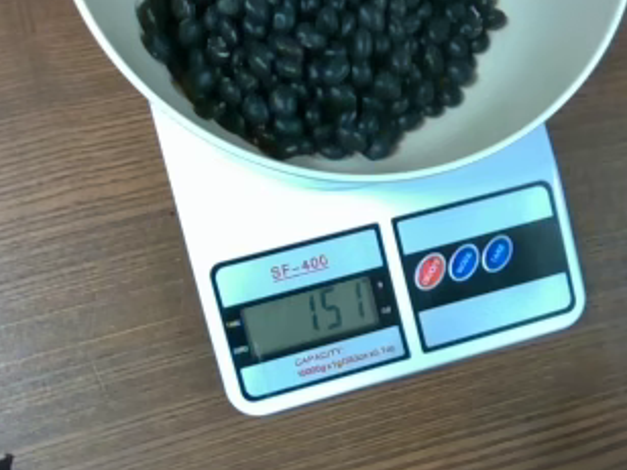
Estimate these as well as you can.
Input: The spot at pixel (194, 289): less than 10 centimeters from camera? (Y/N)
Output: N.
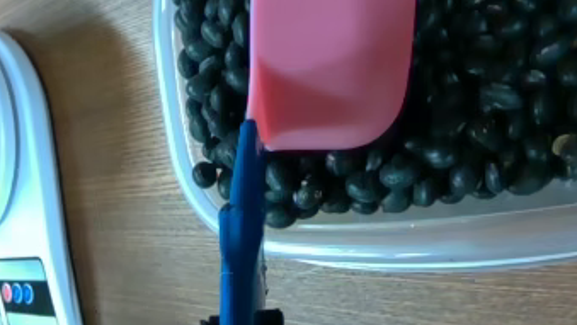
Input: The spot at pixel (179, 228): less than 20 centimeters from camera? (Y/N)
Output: N.
